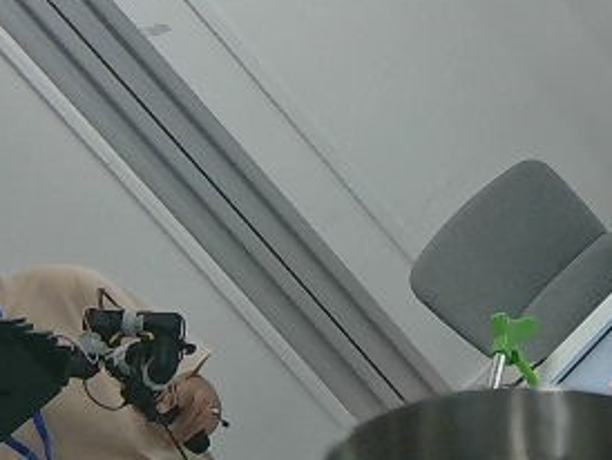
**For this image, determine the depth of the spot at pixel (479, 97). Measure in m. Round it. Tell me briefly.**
I'd say 2.8 m.

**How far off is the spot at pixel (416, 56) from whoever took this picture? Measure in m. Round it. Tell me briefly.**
I'd say 2.8 m.

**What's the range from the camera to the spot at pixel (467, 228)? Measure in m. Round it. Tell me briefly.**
2.2 m, roughly.

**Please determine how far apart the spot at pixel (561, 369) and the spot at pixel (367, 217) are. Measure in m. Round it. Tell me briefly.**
It comes to 1.5 m.

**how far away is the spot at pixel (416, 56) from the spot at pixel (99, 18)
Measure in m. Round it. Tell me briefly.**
Close to 2.2 m.

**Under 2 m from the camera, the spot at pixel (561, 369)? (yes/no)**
Yes.

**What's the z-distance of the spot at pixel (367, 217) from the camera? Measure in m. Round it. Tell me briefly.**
I'd say 2.7 m.

